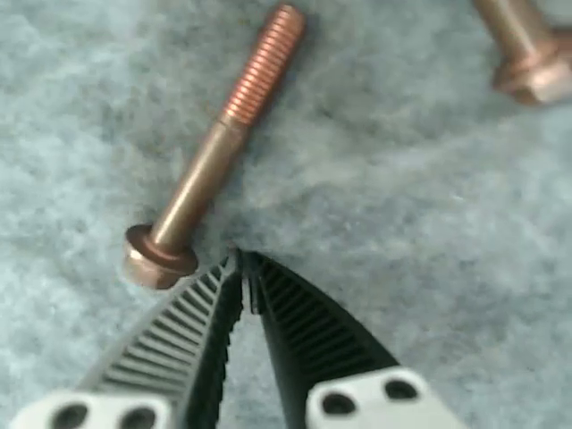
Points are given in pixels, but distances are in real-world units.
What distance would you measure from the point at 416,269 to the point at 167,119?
85mm

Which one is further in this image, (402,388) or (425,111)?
(425,111)

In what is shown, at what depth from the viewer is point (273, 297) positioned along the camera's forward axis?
10.5 centimetres

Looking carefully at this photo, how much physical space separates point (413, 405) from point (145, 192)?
8.6 cm

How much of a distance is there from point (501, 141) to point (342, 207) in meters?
0.04

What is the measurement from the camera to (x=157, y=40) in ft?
0.32

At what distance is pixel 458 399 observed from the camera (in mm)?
150

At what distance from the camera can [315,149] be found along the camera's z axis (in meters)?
0.11

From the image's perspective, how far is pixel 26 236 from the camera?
12.2 cm

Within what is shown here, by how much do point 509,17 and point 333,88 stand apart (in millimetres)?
42

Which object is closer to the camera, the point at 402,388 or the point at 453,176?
the point at 402,388

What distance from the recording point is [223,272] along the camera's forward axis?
0.11 m

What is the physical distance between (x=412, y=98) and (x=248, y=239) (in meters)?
0.06

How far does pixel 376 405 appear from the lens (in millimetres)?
71

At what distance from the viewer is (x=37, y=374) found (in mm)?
150

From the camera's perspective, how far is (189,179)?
10.8 centimetres

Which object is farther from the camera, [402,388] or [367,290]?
[367,290]

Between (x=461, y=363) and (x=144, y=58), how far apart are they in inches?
5.44

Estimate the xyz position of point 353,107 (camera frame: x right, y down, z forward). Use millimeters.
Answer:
(19, -27, 106)

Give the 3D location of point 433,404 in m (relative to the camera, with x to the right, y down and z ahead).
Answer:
(0.027, 0.033, 0.071)

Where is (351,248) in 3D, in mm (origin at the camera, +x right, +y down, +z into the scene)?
(22, 11, 123)
